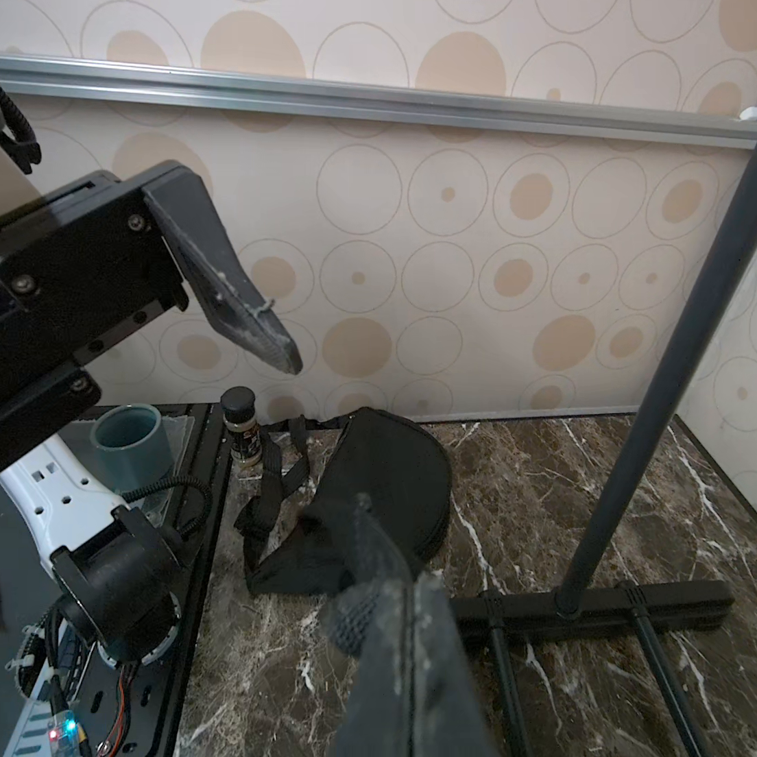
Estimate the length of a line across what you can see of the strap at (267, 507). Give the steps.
True size: about 22.3 cm
Edge pixels: (245, 575), (299, 416)
Apparent size = sqrt((299 - 245)^2 + (575 - 416)^2) = 168 px
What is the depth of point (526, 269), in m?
0.661
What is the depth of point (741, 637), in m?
0.505
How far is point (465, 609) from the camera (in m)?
0.448
